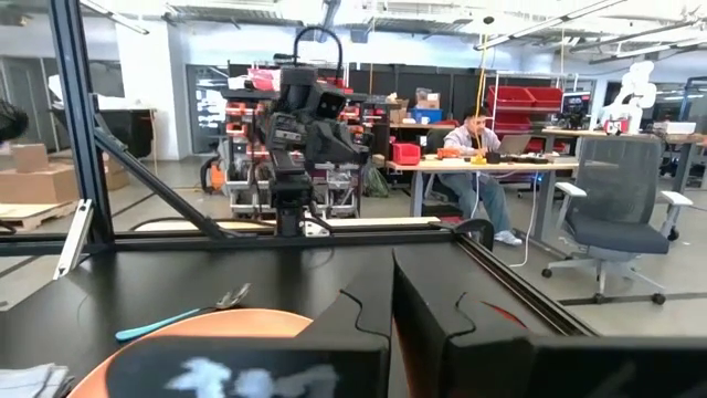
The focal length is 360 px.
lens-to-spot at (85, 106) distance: 0.63 m
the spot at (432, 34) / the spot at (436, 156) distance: 2.83 m
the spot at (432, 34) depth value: 4.66 m
